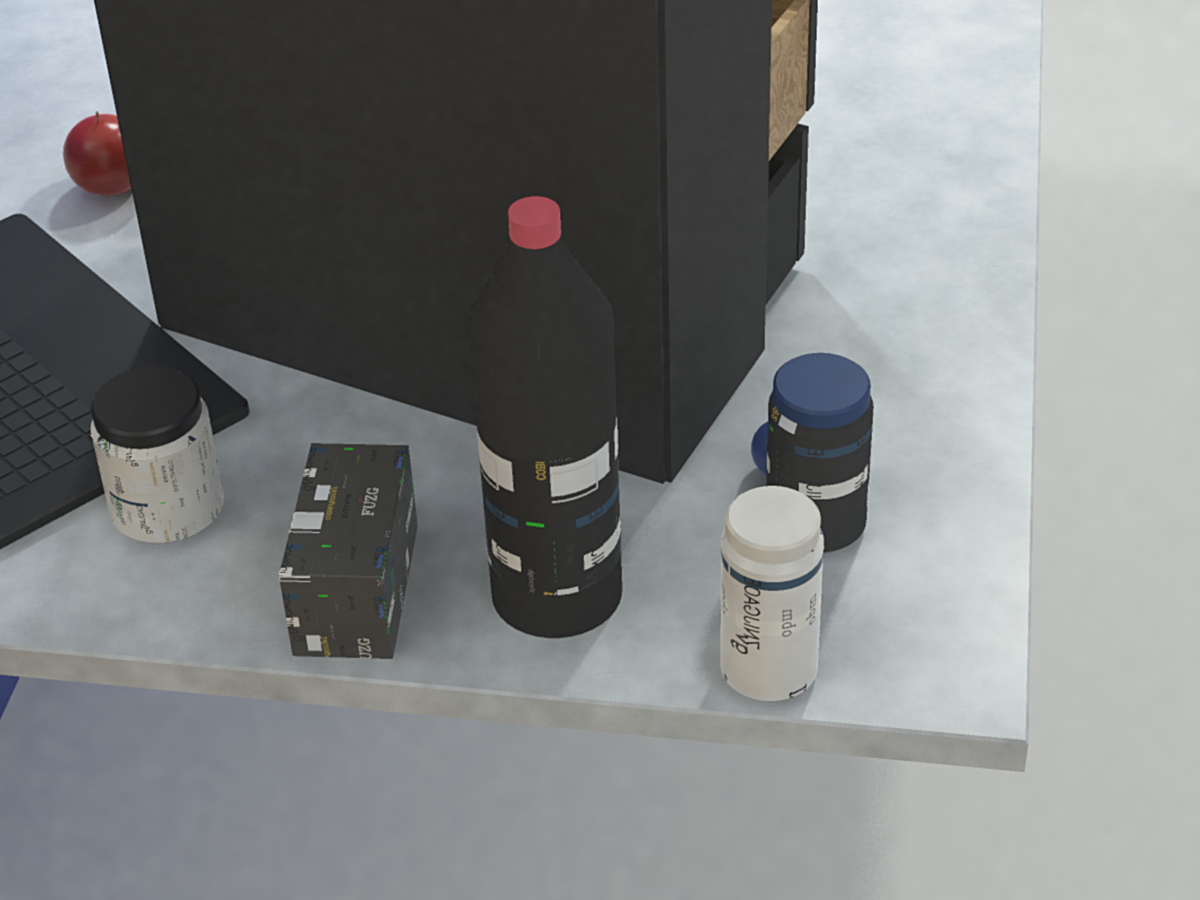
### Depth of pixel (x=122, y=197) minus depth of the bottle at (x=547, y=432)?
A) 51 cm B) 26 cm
A

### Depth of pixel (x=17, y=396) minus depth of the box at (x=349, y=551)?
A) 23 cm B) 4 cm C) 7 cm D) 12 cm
A

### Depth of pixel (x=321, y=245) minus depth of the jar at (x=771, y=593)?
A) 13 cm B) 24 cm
B

